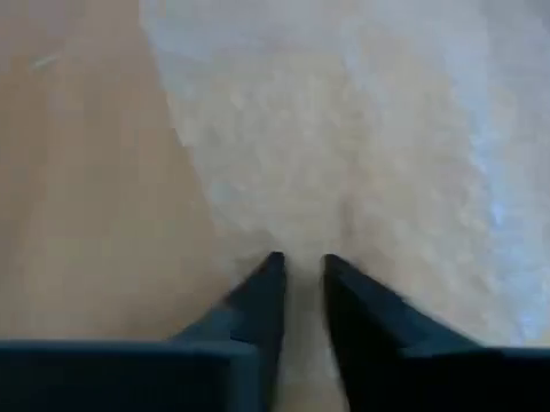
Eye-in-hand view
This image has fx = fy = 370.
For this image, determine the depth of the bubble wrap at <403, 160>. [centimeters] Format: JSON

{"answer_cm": 12.8}

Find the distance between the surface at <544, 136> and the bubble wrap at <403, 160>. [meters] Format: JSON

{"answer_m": 0.068}

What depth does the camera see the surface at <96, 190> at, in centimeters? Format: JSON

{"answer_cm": 10.1}

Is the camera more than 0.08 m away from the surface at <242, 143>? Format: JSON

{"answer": true}

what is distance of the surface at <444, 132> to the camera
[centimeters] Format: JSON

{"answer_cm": 13.6}

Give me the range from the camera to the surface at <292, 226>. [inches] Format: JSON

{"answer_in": 4.3}

